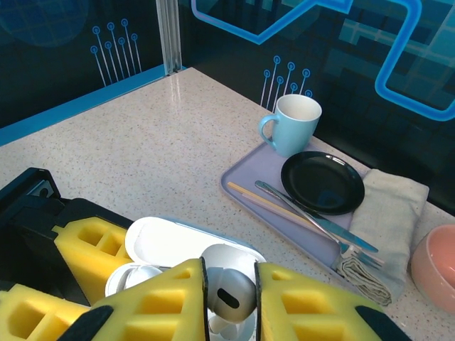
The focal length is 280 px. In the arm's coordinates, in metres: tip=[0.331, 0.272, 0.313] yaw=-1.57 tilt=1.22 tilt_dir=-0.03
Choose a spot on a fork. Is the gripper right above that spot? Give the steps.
Fork: at (328, 234)
Where the gripper would land: (232, 276)
Gap right in the image ≈ 0.171 m
Gap up in the image ≈ 0.189 m
Image right, in the arm's axes = (cos(yaw), sin(yaw)) = (cos(-1.57), sin(-1.57)) = (0.001, -1.000)
Image up, in the arm's axes = (-sin(yaw), cos(yaw)) = (1.000, 0.001)
Move = gap right × image right + gap up × image up = 0.171 × (0.001, -1.000) + 0.189 × (1.000, 0.001) = (0.189, -0.171) m
Goal = tip + move = (0.331, 0.272) + (0.189, -0.171) = (0.520, 0.101) m
Length of the move = √(0.189² + (-0.171)²) = 0.255 m
Lined up (within 0.02 m)? 0.255 ≥ 0.02, so no
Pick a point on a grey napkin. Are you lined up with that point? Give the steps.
Grey napkin: at (390, 214)
Where the gripper would land: (232, 276)
Gap right in the image ≈ 0.282 m
Gap up in the image ≈ 0.226 m
Image right, in the arm's axes = (cos(yaw), sin(yaw)) = (cos(-1.57), sin(-1.57)) = (0.001, -1.000)
Image up, in the arm's axes = (-sin(yaw), cos(yaw)) = (1.000, 0.001)
Move = gap right × image right + gap up × image up = 0.282 × (0.001, -1.000) + 0.226 × (1.000, 0.001) = (0.226, -0.282) m
Goal = tip + move = (0.331, 0.272) + (0.226, -0.282) = (0.557, -0.010) m
Length of the move = √(0.226² + (-0.282)²) = 0.361 m
Lined up (within 0.02 m)? 0.361 ≥ 0.02, so no
